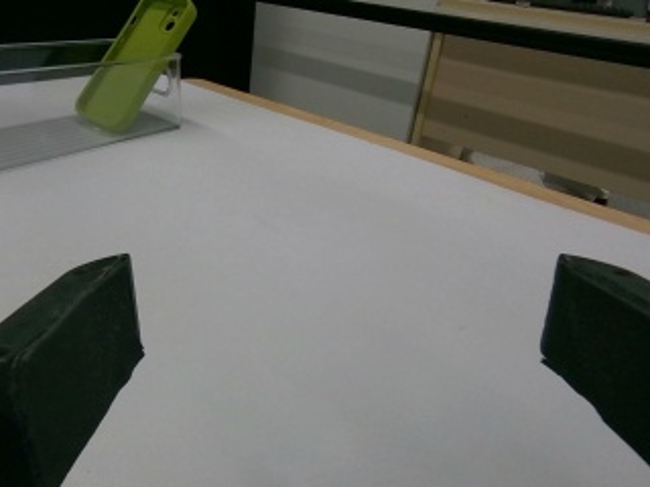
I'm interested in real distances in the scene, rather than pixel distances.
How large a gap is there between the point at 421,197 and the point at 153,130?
271 millimetres

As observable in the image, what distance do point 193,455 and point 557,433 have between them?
15.2cm

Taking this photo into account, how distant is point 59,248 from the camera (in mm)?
257

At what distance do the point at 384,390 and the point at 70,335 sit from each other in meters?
0.160

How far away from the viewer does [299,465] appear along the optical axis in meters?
0.165

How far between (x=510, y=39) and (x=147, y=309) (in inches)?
41.64

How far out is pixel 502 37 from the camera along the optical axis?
3.338ft

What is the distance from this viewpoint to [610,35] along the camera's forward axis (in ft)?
3.657

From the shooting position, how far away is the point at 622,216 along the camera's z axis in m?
0.449

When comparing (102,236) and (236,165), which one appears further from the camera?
(236,165)

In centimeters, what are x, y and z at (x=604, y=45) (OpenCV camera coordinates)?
(56.3, -40.1, 91.9)

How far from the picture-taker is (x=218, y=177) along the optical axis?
0.368 meters

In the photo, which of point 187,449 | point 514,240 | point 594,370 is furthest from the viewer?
point 514,240

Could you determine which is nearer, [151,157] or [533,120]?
[151,157]

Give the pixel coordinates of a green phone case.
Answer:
[137,63]

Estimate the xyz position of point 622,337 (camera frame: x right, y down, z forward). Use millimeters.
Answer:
(50, 16, 76)

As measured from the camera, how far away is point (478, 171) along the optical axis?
502mm

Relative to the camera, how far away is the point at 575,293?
86mm
